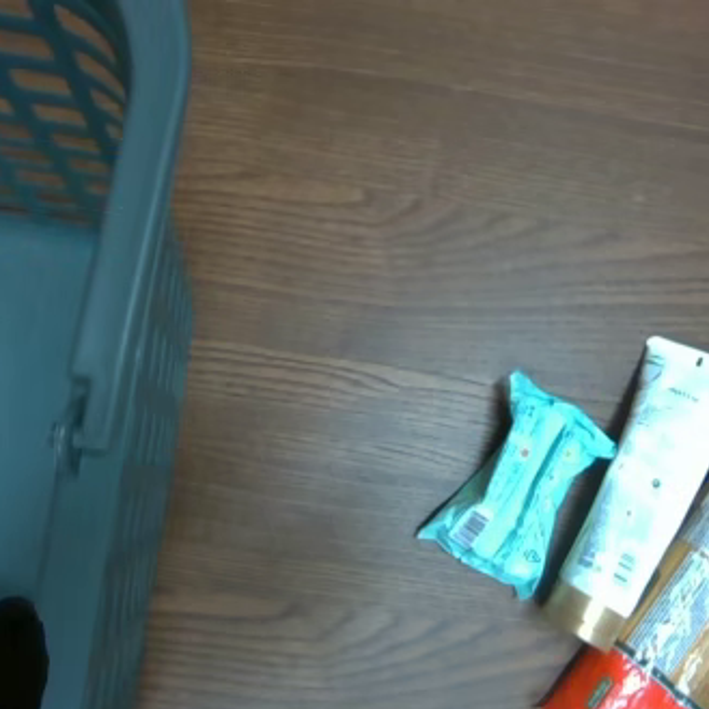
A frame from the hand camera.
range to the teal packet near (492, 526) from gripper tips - 35.2cm.
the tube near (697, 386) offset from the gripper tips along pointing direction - 34.9cm.
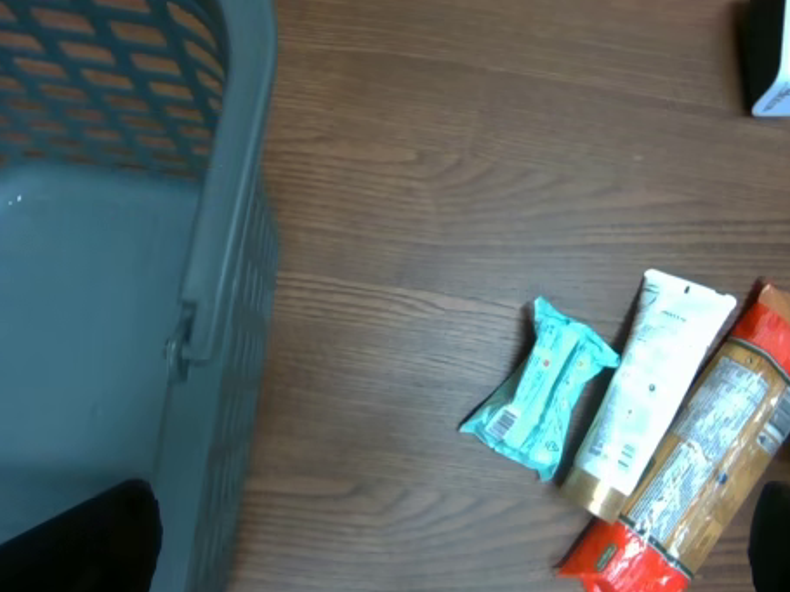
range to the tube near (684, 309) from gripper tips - 42.2cm.
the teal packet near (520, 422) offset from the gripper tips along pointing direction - 28.5cm.
